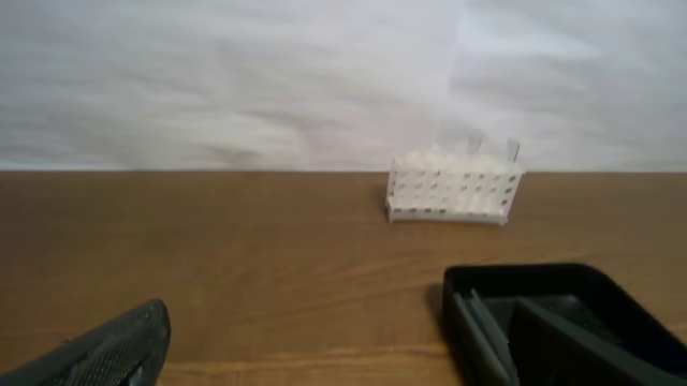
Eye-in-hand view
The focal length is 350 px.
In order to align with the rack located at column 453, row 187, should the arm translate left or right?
Right
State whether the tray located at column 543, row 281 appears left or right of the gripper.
Right
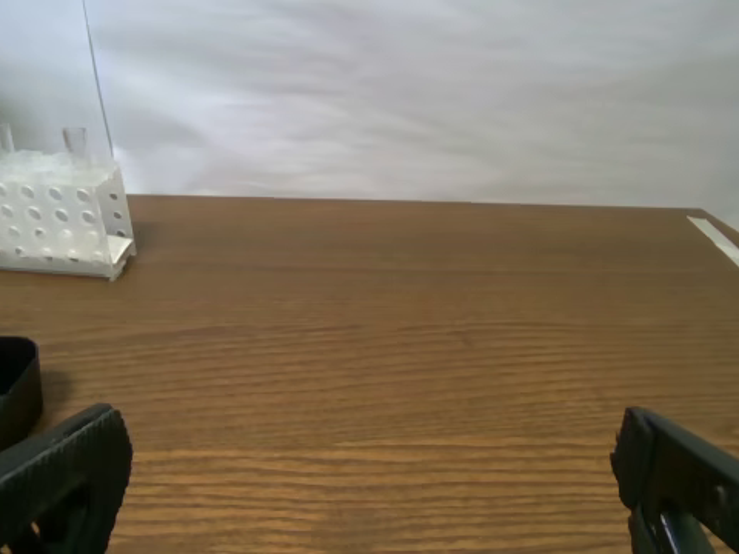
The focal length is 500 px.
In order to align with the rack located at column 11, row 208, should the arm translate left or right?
Left
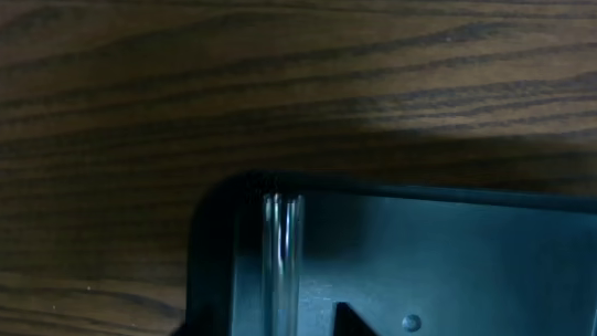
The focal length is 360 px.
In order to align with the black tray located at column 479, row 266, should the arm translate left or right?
Right
